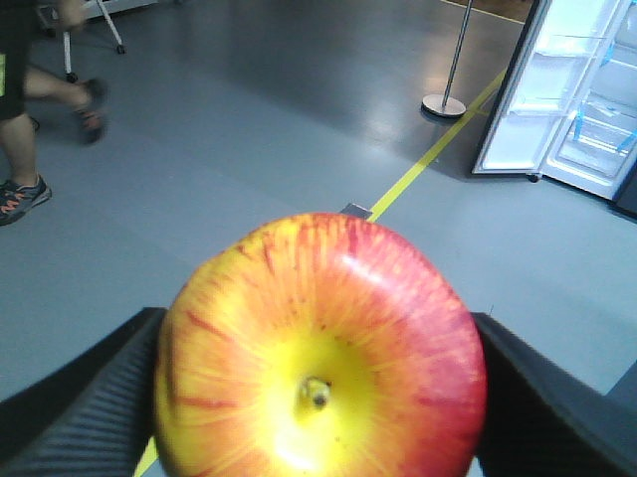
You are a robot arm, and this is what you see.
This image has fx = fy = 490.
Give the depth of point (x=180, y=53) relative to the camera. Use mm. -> 3208 mm
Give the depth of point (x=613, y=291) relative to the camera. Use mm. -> 1908 mm
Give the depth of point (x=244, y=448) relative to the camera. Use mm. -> 92 mm
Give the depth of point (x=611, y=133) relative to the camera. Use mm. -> 2307 mm
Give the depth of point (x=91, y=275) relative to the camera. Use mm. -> 1656 mm
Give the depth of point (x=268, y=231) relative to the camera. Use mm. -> 113 mm
